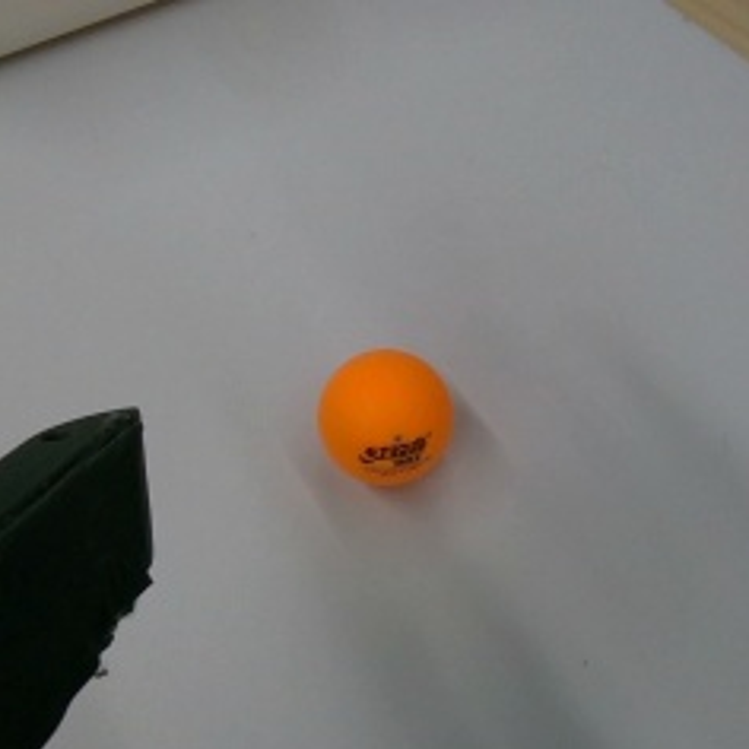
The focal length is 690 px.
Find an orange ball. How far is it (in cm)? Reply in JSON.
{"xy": [385, 407], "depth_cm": 18.9}
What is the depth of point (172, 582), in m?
0.200
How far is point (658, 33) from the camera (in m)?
0.333
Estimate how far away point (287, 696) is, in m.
0.185
